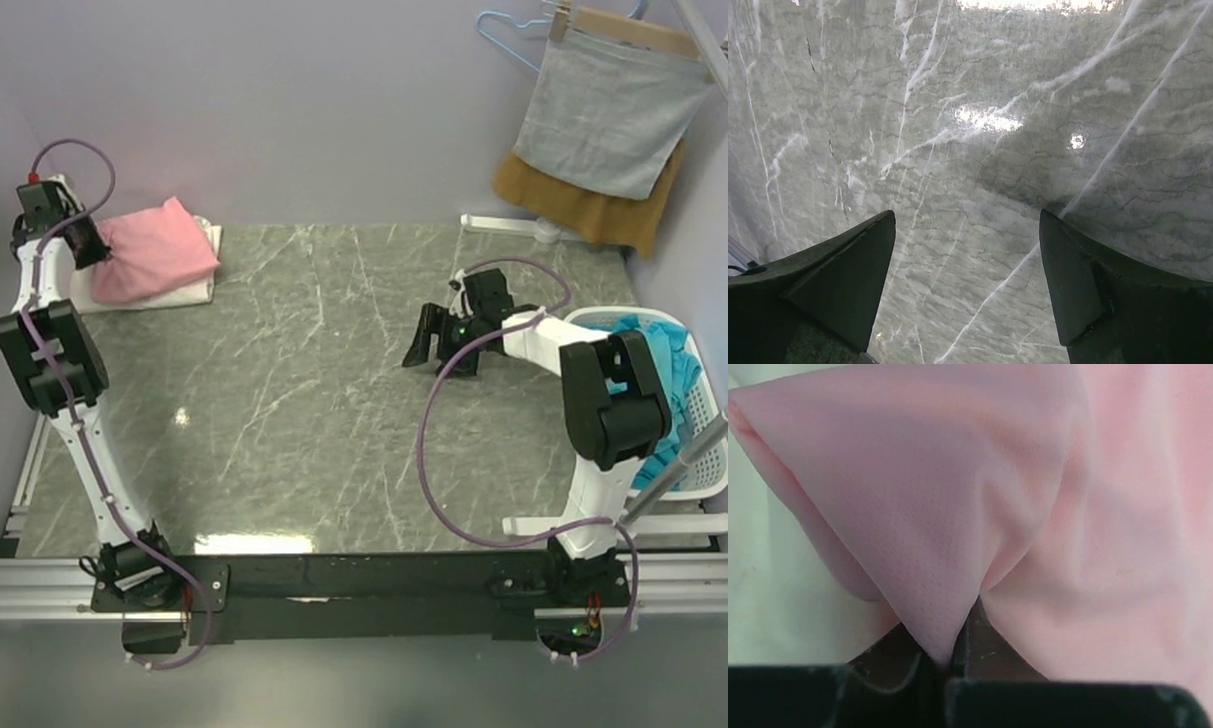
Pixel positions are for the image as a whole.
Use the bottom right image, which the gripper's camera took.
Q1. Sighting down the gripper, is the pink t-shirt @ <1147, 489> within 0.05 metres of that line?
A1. no

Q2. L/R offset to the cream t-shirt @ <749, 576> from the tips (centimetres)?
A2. left 9.1 centimetres

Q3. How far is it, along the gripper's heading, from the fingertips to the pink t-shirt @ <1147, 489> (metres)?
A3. roughly 0.060 metres

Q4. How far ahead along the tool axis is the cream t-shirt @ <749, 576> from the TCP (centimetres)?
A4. roughly 2.2 centimetres

